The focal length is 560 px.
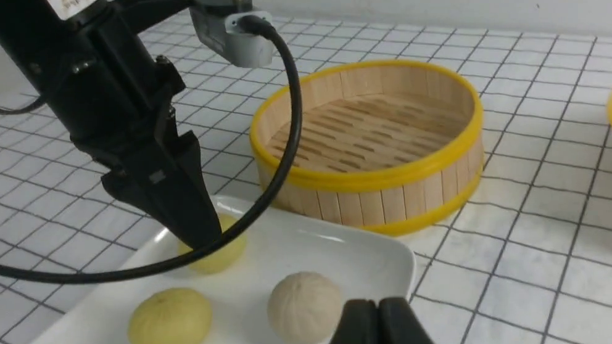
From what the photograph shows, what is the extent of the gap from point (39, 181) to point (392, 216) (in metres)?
0.443

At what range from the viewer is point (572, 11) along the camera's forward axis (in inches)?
29.04

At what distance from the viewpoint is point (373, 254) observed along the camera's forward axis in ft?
1.478

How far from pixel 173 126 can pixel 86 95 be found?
0.257 feet

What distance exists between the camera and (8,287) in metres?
0.535

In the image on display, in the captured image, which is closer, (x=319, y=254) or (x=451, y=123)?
(x=319, y=254)

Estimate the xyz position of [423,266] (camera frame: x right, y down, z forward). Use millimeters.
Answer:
(96, 77, 451)

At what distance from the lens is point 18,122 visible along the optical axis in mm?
853

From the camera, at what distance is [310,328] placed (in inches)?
14.87

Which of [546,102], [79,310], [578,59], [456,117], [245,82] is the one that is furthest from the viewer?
[245,82]

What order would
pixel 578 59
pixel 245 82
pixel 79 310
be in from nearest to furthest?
pixel 79 310
pixel 578 59
pixel 245 82

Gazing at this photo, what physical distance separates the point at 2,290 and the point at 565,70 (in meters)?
0.656

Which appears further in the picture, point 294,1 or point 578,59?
point 294,1

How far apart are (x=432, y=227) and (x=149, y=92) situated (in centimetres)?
27.3

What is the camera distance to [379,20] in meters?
0.914

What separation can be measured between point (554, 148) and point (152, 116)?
406 millimetres

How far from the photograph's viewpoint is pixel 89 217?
606mm

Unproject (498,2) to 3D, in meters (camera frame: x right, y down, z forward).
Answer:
(0.273, -0.240, 0.786)

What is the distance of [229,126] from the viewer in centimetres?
71.7

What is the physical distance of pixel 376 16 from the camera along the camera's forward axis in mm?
914

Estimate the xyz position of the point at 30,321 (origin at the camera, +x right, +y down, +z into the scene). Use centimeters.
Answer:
(-23.1, 12.7, 49.1)

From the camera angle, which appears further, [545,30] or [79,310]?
[545,30]

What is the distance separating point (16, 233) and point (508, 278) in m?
0.490
